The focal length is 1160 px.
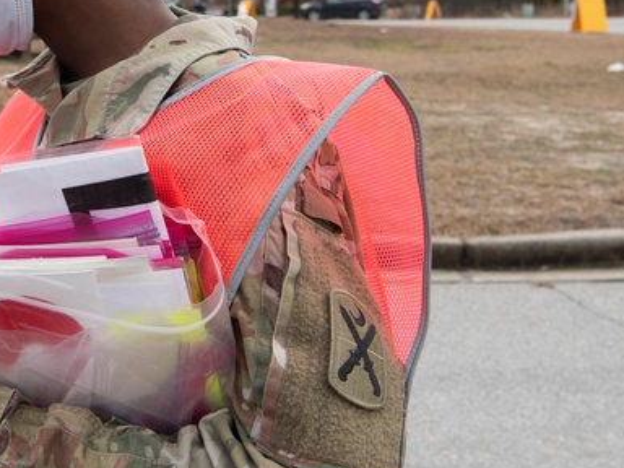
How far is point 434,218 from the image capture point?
7.05 meters

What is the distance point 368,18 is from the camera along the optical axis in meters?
46.7

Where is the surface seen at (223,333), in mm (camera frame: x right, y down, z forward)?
(-88, 98, 1151)

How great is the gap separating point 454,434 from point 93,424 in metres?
3.18

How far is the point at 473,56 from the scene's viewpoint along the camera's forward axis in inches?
769

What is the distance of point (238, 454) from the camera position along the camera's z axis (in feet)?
3.76

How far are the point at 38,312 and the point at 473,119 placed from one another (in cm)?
1017

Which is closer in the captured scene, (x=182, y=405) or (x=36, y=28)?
(x=182, y=405)

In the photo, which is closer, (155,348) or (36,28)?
(155,348)

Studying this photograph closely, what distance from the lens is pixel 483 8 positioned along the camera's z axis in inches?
2397

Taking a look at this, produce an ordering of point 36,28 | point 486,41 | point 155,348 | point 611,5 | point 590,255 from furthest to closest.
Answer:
1. point 611,5
2. point 486,41
3. point 590,255
4. point 36,28
5. point 155,348

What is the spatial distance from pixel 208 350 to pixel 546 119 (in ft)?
34.2

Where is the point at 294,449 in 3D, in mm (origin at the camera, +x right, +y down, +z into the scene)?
(-18, 206, 1139)

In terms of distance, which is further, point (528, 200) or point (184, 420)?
point (528, 200)

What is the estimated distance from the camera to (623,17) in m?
51.3

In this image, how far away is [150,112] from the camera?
1.27 m

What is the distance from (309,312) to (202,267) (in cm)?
11

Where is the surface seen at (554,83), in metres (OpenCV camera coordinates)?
(2.93, -1.85, 14.71)

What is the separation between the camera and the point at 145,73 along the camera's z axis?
132 cm

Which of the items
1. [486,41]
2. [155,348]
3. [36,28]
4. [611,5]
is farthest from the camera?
[611,5]

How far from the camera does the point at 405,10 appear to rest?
57882 mm

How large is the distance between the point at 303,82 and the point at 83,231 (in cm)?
32

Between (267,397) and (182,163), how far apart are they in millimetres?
261
